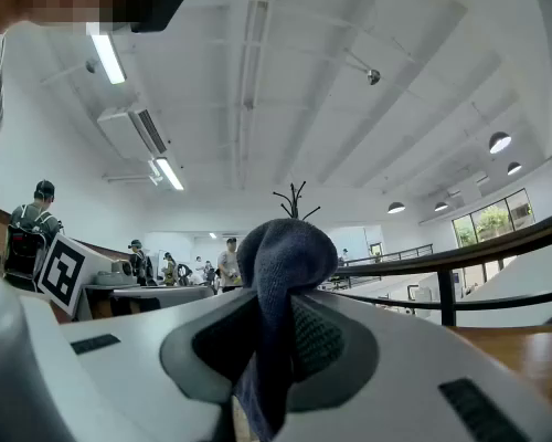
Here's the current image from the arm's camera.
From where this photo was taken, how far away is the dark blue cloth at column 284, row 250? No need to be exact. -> Around 10 cm.
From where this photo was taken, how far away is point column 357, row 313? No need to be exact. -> Around 7 cm.
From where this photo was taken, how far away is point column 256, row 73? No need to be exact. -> Around 219 cm.
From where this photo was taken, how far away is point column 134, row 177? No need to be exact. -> Around 353 cm.
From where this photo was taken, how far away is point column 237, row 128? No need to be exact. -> Around 337 cm.
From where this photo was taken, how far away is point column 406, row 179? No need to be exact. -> Around 545 cm.
